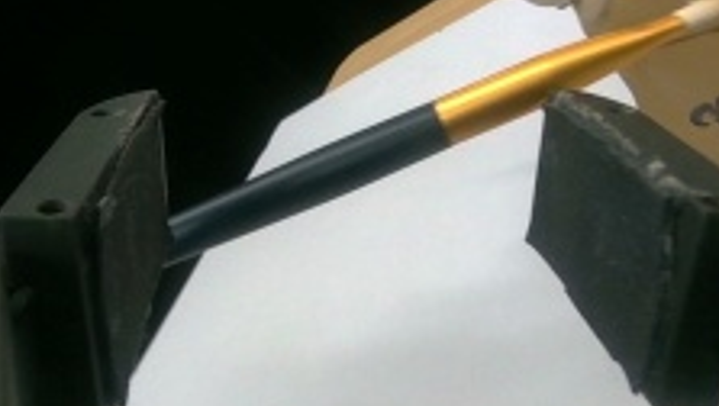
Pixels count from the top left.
(1) Tell me the distance between the camera and the surface at [394, 14].
Solution: Maybe 1520 mm.
(2) Checking: how far is the surface at [362, 397] from my camera right now?
Solution: Roughly 286 mm from the viewpoint.
(3) Please estimate how far the surface at [362, 397] lies from the surface at [501, 198].
Solution: I get 100 mm.
(4) Estimate the distance from the camera to the surface at [601, 114].
Solution: The surface at [601, 114] sits about 97 mm away.
(5) The surface at [501, 198] is how far from the camera?
Solution: Estimated at 301 mm.
(6) Work out how far the surface at [601, 114] is from the surface at [49, 269].
Solution: approx 73 mm
(7) Where along the depth axis is the surface at [230, 46], counting from the camera?
Solution: It's 1389 mm away.
